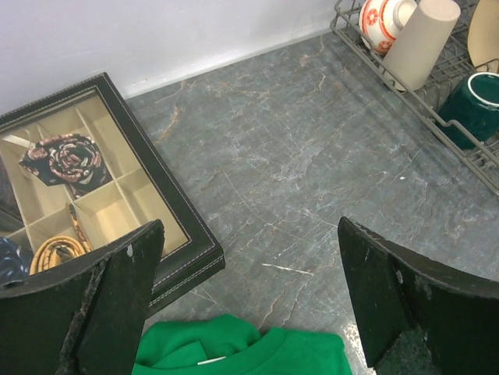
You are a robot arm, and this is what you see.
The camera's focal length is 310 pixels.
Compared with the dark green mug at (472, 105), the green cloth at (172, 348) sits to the left in the photo.
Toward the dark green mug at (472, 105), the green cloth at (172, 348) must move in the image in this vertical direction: up.
